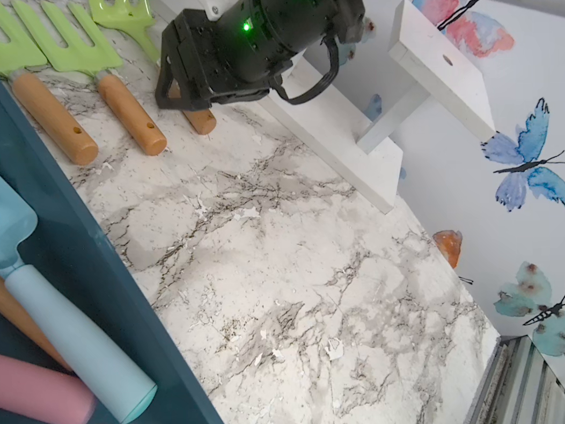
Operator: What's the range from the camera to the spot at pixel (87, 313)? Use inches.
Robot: approx. 9 inches
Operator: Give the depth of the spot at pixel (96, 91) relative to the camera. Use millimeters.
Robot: approx. 343 millimeters
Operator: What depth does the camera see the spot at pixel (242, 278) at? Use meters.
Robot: approx. 0.33 meters
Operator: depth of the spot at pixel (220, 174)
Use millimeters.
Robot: approx. 383 millimeters
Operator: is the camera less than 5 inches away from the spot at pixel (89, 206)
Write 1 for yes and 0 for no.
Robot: 0
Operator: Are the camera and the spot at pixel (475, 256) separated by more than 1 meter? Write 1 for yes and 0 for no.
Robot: 0
